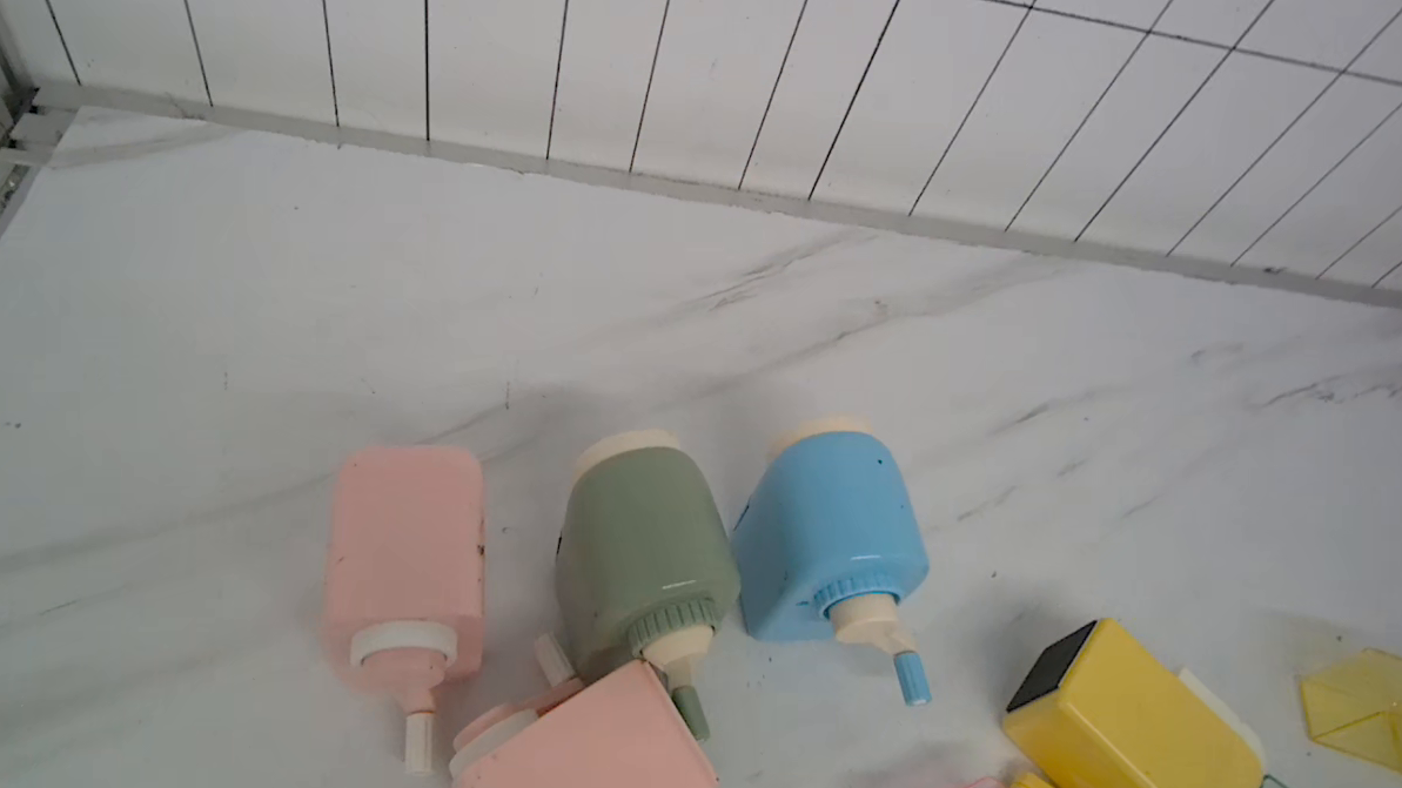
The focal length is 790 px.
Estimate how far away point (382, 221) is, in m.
0.440
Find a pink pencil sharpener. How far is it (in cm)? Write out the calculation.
Position in the image: (403, 591)
Opposite edges: (324, 610), (483, 610)
Apparent size = 483 − 324 = 159 px
True size ≈ 5.0 cm
Depth = focal length × true size ÷ apparent size = 790 × 5.0 ÷ 159 = 24.8 cm
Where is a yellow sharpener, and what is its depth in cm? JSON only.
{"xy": [1148, 756], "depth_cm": 30.9}
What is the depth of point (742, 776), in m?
0.319
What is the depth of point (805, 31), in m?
0.458
